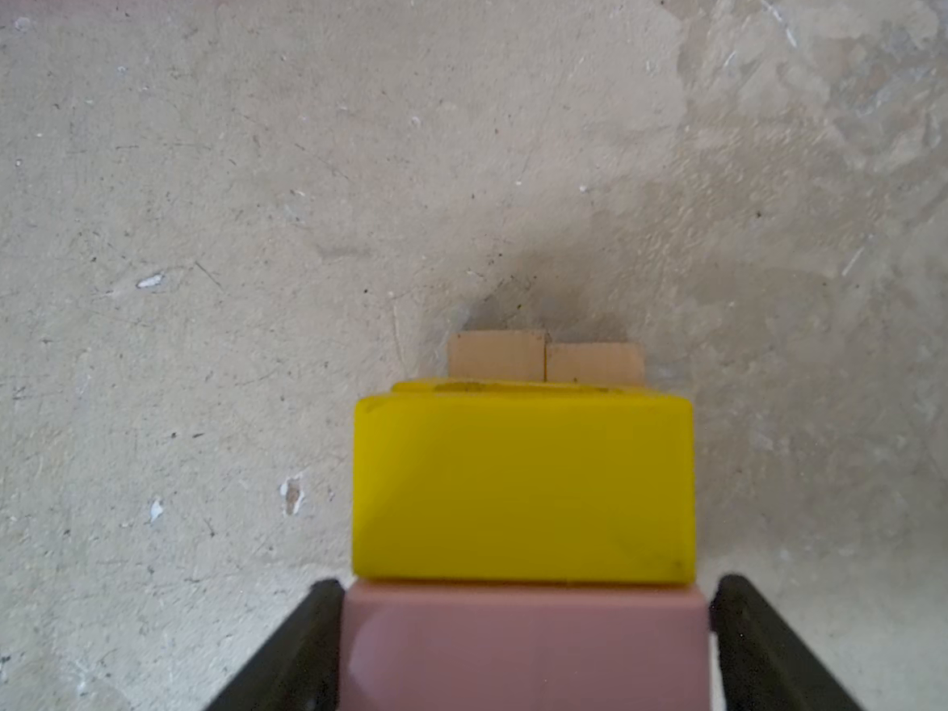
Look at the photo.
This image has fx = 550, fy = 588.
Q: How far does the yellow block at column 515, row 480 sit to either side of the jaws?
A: 1 mm to the left
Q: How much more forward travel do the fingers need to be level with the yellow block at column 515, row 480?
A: around 8 mm
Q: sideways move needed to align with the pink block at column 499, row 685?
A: 3 mm to the left
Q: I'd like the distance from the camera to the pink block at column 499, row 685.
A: around 83 mm
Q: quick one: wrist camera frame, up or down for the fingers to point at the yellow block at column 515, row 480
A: up
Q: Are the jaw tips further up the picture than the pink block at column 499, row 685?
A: yes
